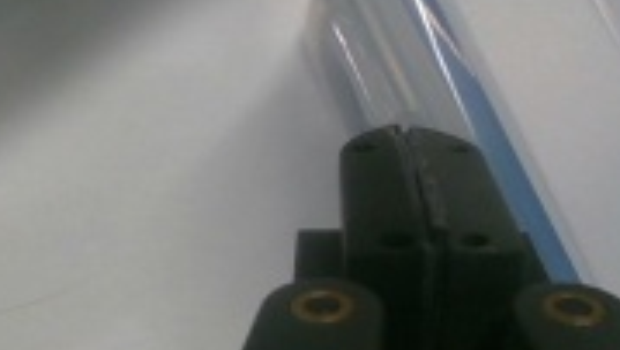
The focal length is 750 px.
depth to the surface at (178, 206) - 159 millimetres
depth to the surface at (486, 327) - 85 millimetres
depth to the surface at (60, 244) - 154 millimetres
